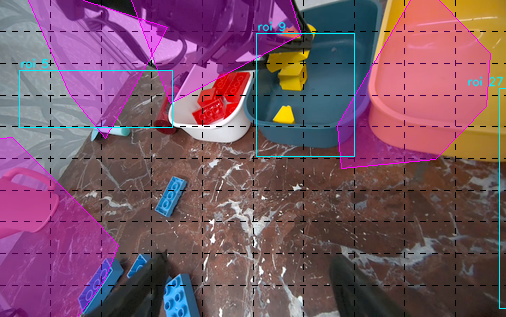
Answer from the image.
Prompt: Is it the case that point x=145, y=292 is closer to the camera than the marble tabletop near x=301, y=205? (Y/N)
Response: Y.

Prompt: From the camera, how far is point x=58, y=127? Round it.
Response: About 0.59 m.

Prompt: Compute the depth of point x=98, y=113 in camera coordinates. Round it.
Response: About 0.68 m.

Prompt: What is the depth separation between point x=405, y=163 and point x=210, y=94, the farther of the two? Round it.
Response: About 0.16 m.

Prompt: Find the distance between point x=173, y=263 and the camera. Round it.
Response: About 0.27 m.

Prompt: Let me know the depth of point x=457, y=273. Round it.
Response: About 0.16 m.

